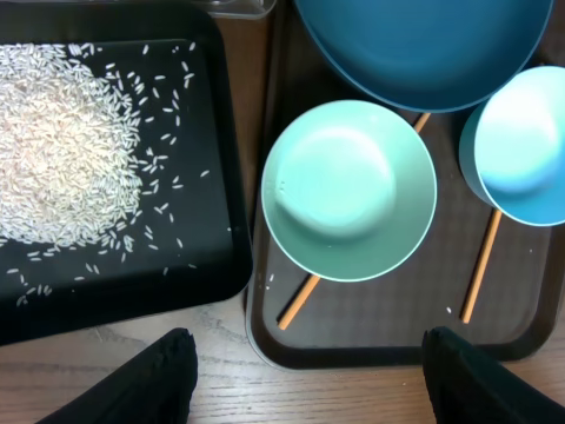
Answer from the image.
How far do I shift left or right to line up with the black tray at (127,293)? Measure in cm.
12.6 cm to the left
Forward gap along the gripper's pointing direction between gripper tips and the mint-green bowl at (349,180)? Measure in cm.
20.8 cm
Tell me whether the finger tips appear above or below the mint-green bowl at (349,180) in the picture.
below
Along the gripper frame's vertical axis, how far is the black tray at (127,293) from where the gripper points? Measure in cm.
9.8 cm down
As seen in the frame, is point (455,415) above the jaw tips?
no
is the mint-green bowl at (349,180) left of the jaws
no
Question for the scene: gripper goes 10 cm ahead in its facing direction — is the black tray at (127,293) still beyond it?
yes
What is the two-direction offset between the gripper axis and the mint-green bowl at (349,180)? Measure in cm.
3.3 cm to the right and 3.7 cm down
